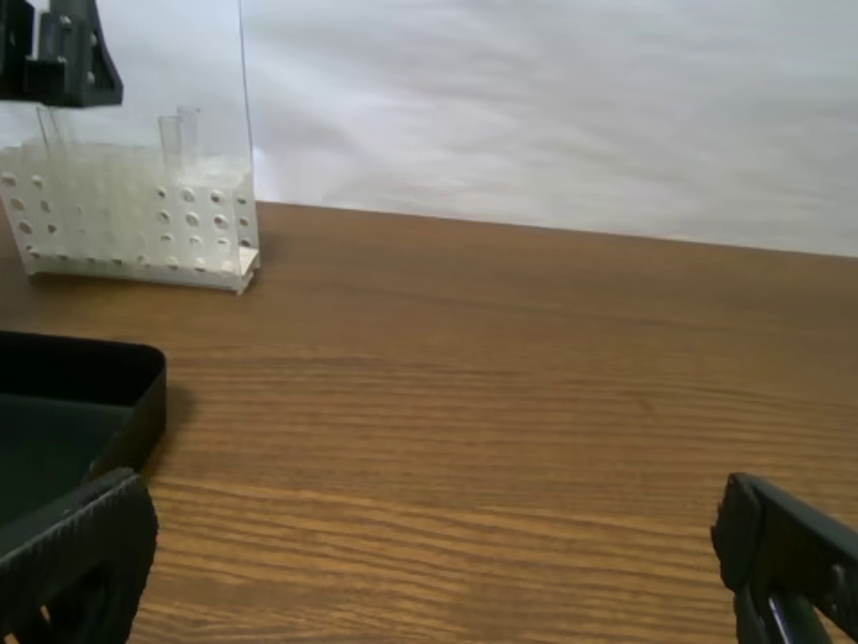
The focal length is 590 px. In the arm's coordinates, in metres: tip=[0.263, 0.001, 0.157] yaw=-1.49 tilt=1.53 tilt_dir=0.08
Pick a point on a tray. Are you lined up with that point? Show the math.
Tray: pixel (9, 414)
Where the gripper would land, going straight down: below the picture
Error right in the picture ≈ -0.237 m
Error up in the picture ≈ 0.188 m
Picture right, in the arm's axes = (cos(yaw), sin(yaw)) = (cos(-1.49), sin(-1.49)) = (0.081, -0.997)
Picture up, in the arm's axes = (-sin(yaw), cos(yaw)) = (0.997, 0.081)
Move = error right * picture right + error up * picture up = -0.237 * (0.081, -0.997) + 0.188 * (0.997, 0.081) = (0.168, 0.252) m
Target = tip + move = (0.263, 0.001) + (0.168, 0.252) = (0.431, 0.253) m
Length of the move = sqrt(0.168^2 + 0.252^2) = 0.303 m
Lined up (within 0.02 m)? 0.303 >= 0.02, so no
